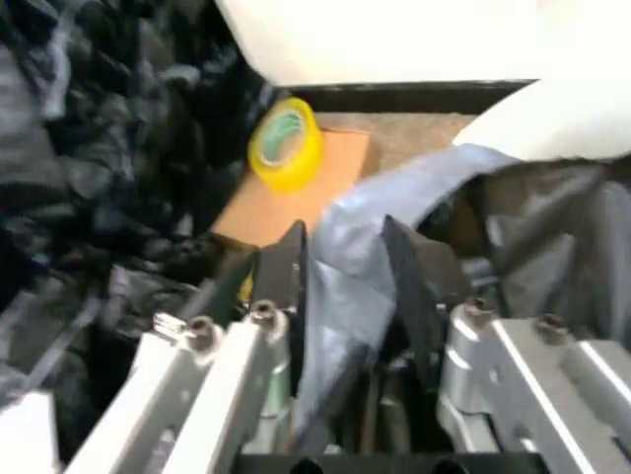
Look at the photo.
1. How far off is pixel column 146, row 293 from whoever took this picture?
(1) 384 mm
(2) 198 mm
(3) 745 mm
(1)
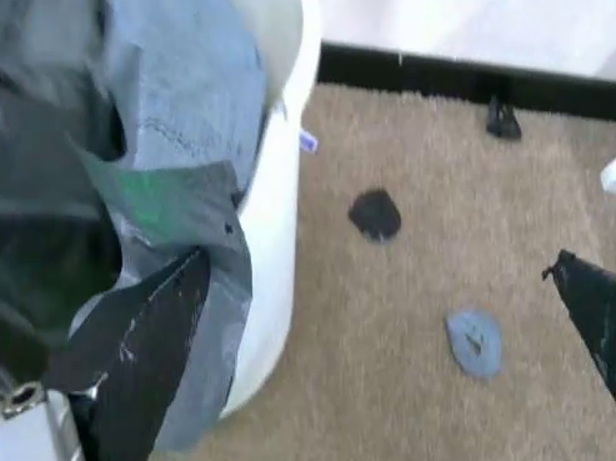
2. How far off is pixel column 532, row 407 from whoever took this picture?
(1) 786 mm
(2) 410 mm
(2)
